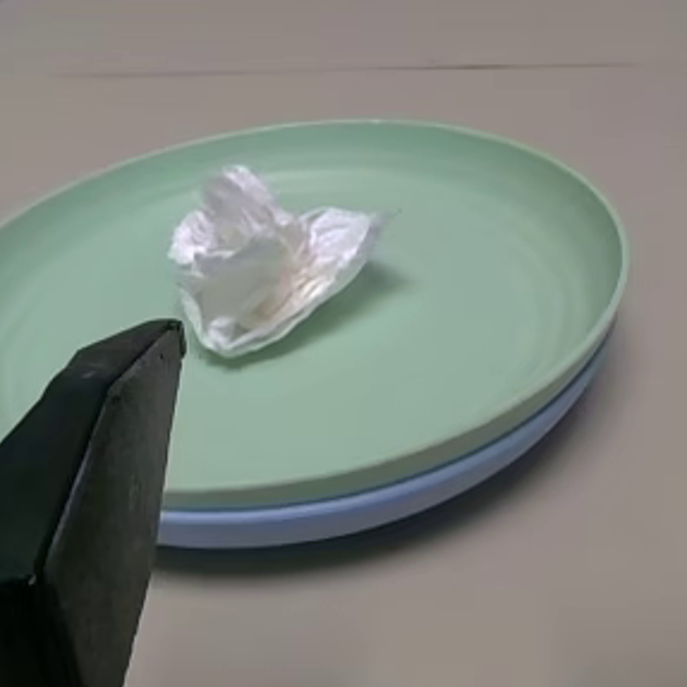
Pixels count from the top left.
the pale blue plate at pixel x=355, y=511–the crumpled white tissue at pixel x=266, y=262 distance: 81 millimeters
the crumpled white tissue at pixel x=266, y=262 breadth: 47 millimeters
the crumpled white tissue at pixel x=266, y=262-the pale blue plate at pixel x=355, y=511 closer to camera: the pale blue plate
